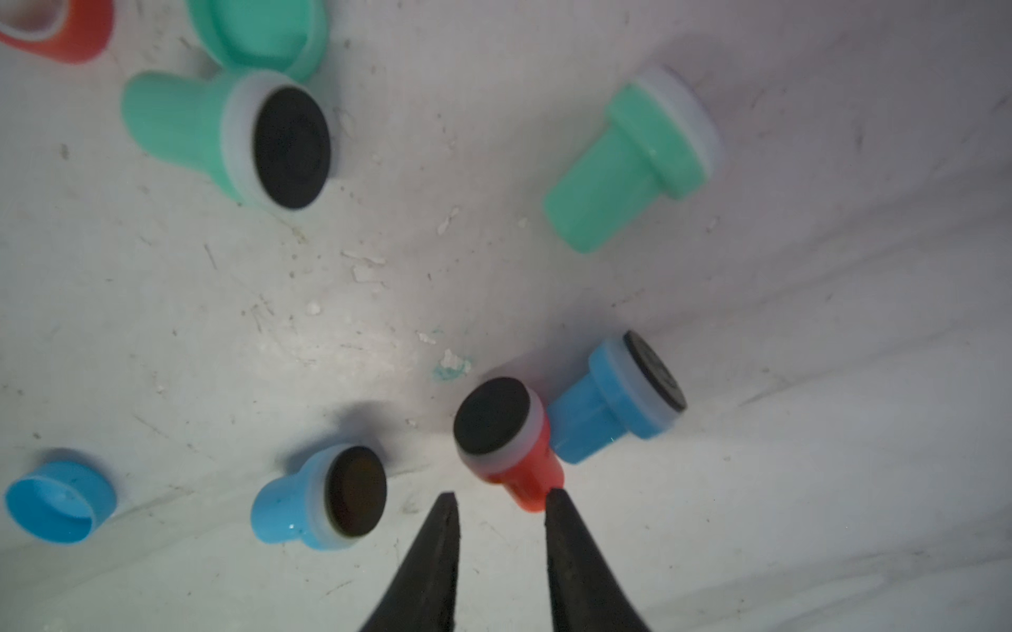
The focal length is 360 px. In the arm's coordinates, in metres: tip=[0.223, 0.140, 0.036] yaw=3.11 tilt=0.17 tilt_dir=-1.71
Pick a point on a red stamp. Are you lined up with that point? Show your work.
Red stamp: pixel (506, 437)
Spot straight below the gripper: (501, 498)
Error right in the picture ≈ 0.001 m
Error up in the picture ≈ 0.018 m
Picture right, in the arm's axes = (cos(yaw), sin(yaw)) = (cos(3.11), sin(3.11)) = (-1.000, 0.032)
Picture up, in the arm's axes = (-sin(yaw), cos(yaw)) = (-0.032, -1.000)
Move = error right · picture right + error up · picture up = 0.001 · (-1.000, 0.032) + 0.018 · (-0.032, -1.000) = (-0.002, -0.018) m
Goal = tip + move = (0.223, 0.140) + (-0.002, -0.018) = (0.221, 0.122) m
Length of the move = √((-0.002)² + (-0.018)²) = 0.018 m
Lined up (within 0.02 m)? 0.018 < 0.02, so yes
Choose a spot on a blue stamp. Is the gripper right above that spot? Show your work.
Blue stamp: pixel (620, 405)
Spot straight below the gripper: (501, 498)
Error right in the picture ≈ 0.029 m
Error up in the picture ≈ 0.029 m
Picture right, in the arm's axes = (cos(yaw), sin(yaw)) = (cos(3.11), sin(3.11)) = (-1.000, 0.032)
Picture up, in the arm's axes = (-sin(yaw), cos(yaw)) = (-0.032, -1.000)
Move = error right · picture right + error up · picture up = 0.029 · (-1.000, 0.032) + 0.029 · (-0.032, -1.000) = (-0.030, -0.028) m
Goal = tip + move = (0.223, 0.140) + (-0.030, -0.028) = (0.193, 0.112) m
Length of the move = √((-0.030)² + (-0.028)²) = 0.041 m
Lined up (within 0.02 m)? 0.041 ≥ 0.02, so no
